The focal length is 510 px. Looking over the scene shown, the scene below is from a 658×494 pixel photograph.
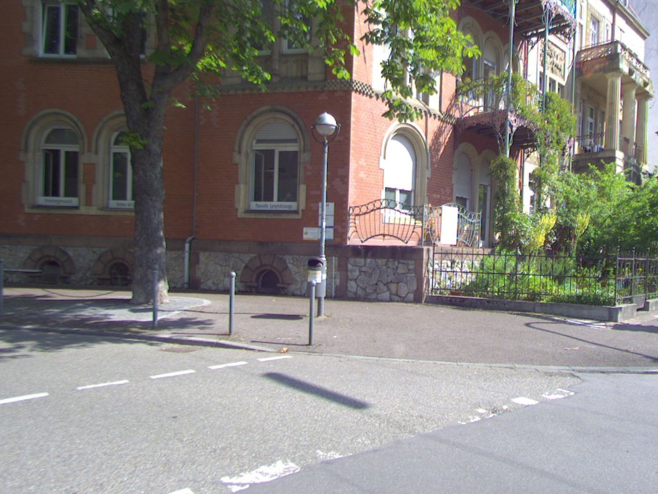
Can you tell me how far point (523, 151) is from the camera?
61.7 ft

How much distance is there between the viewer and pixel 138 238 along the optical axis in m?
11.0

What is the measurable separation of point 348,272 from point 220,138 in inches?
194

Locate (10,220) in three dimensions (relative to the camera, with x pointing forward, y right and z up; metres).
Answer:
(15.54, -8.89, 0.70)

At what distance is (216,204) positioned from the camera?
46.3 feet

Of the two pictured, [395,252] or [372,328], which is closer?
[372,328]

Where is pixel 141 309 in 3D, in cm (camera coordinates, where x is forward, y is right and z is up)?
(1037, -358, -118)

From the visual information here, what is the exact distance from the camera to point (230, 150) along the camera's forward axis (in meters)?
14.0

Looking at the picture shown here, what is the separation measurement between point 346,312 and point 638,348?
5330 mm

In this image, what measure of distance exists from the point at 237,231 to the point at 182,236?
172cm

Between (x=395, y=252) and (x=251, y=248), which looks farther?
(x=251, y=248)

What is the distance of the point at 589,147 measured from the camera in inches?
892

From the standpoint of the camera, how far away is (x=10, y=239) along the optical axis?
50.8 ft

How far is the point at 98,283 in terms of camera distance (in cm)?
1505

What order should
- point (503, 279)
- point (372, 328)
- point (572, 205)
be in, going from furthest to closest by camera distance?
1. point (572, 205)
2. point (503, 279)
3. point (372, 328)

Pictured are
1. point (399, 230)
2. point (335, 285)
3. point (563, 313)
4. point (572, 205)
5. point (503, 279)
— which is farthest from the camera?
point (572, 205)

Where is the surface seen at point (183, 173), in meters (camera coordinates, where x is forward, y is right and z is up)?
(14.59, -3.92, 1.92)

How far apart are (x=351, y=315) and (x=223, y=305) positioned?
277cm

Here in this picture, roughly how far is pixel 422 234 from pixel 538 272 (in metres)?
3.90

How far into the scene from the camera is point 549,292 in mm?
10929

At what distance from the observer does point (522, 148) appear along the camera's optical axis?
1879cm

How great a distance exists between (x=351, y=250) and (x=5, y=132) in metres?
10.5

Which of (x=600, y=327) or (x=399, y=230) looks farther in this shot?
(x=399, y=230)
